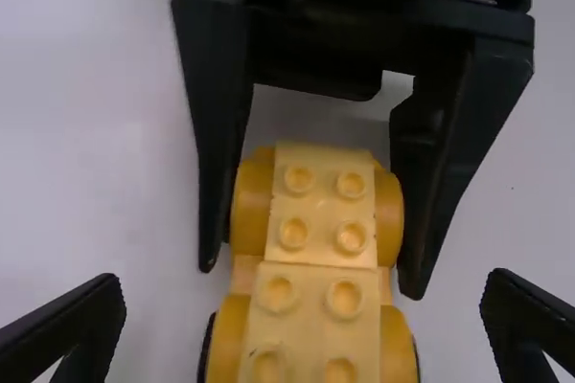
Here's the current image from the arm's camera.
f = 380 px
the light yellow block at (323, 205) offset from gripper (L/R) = 6 mm to the right
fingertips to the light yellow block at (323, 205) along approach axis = 24 mm
